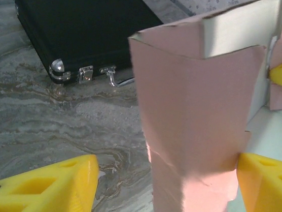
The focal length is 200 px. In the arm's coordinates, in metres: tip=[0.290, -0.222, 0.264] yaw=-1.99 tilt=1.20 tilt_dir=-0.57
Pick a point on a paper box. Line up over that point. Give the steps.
Paper box: at (194, 120)
Going straight down, the gripper lands at: (166, 165)
Gap right in the picture ≈ -0.003 m
Gap up in the picture ≈ 0.003 m
Picture right, in the arm's axes = (cos(yaw), sin(yaw)) = (cos(-1.99), sin(-1.99)) = (-0.407, -0.913)
Picture up, in the arm's axes = (-sin(yaw), cos(yaw)) = (0.913, -0.407)
Move = gap right × picture right + gap up × picture up = -0.003 × (-0.407, -0.913) + 0.003 × (0.913, -0.407) = (0.004, 0.002) m
Target = tip + move = (0.290, -0.222) + (0.004, 0.002) = (0.294, -0.220) m
Length of the move = √(0.004² + 0.002²) = 0.004 m
Lined up to begin with (within 0.02 m)? 0.004 < 0.02, so yes
